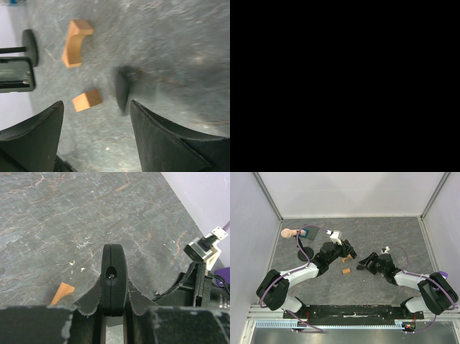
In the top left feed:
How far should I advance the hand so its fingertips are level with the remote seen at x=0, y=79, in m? 0.018 metres
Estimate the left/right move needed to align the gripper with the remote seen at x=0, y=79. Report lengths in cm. 9.2 centimetres left
